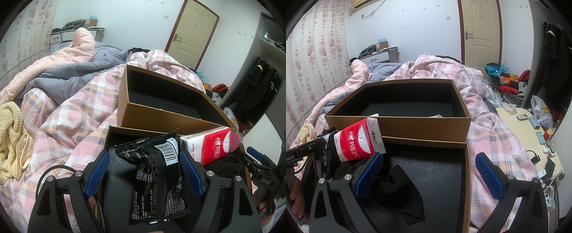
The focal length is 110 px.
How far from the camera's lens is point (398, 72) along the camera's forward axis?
49.5cm

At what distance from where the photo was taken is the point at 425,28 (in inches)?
56.69

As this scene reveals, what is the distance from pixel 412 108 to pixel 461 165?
0.230 metres

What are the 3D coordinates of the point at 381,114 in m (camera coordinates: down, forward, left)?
(-0.025, 0.315, 0.144)

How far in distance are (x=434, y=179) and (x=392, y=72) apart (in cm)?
64.8

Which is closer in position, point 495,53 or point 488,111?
point 488,111

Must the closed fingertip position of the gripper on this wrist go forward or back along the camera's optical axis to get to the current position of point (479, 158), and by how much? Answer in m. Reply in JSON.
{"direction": "back", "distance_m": 0.033}

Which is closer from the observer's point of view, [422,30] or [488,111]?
[488,111]

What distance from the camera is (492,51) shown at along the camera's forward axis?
1.589 meters

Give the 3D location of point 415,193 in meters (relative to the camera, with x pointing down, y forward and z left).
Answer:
(0.093, 0.124, 0.017)

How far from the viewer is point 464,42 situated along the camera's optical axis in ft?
5.172

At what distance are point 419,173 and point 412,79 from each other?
0.276 meters

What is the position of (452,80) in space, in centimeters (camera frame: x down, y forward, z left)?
(-13.2, 31.7, -7.3)

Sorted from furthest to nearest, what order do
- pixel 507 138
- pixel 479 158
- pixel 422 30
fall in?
pixel 422 30 > pixel 507 138 > pixel 479 158

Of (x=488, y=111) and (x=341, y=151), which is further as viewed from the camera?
(x=488, y=111)

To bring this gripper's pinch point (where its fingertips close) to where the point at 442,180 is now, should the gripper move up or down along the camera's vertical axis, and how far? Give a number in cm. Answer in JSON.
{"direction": "down", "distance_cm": 4.6}

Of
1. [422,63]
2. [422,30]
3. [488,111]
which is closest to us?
[488,111]

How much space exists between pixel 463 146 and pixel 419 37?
2.120m

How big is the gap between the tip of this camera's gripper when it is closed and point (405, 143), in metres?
0.054

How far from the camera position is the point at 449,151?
0.170 metres

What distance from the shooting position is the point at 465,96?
307 millimetres

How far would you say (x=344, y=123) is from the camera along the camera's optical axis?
0.575 feet

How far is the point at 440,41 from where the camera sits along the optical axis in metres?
1.612

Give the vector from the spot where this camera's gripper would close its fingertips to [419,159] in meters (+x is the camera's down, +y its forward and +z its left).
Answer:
(0.022, 0.039, 0.015)

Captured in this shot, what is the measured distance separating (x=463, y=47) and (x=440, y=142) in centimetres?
216.3

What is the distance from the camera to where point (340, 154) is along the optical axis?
0.432 feet

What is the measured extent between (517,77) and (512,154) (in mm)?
1849
